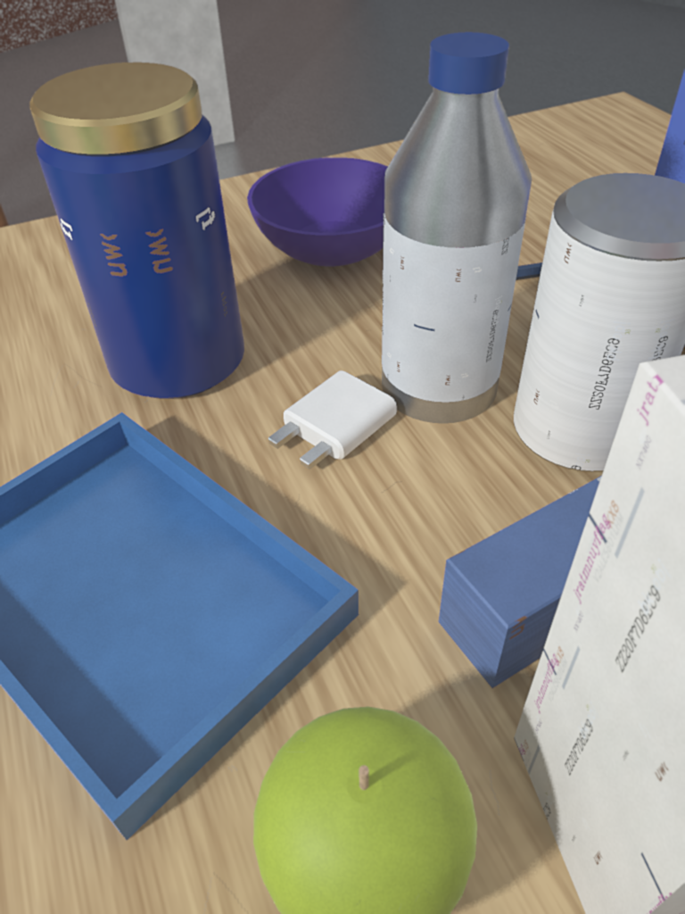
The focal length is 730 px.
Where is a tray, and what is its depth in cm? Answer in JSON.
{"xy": [148, 614], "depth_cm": 30.1}
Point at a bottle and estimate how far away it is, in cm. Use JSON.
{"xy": [453, 237], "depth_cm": 30.5}
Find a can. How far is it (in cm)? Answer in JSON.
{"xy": [601, 312], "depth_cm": 28.8}
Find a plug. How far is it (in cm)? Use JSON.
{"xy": [335, 418], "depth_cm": 36.5}
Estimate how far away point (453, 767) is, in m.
0.211
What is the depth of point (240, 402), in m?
0.396
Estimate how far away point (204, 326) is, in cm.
37.0
